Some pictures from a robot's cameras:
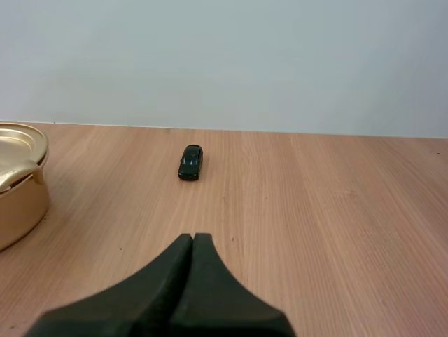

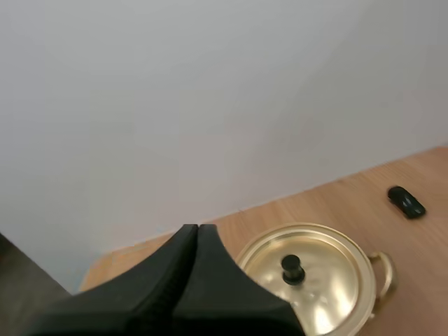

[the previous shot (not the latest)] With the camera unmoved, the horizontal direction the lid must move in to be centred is right.
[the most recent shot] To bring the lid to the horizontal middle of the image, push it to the left.
